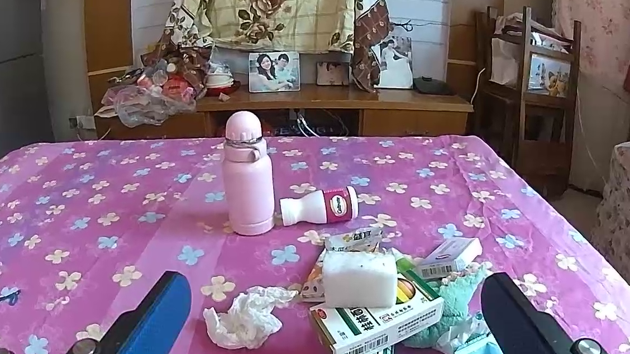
Suppose I rotate this shot 90° counterclockwise to make it portrait. Will the white foam block at (354, 278) sit lower or higher in the frame than the pink flask at (248, 164)?
Answer:
higher
Horizontally in the camera view, the space between the pink flask at (248, 164) and the white foam block at (354, 278) lies on which side of the pink flask at (248, 164), left or right?
Answer:
right
Which of the pink flask at (248, 164) or the white foam block at (354, 278) could the wrist camera touch with a longer straight move?
Answer:
the pink flask
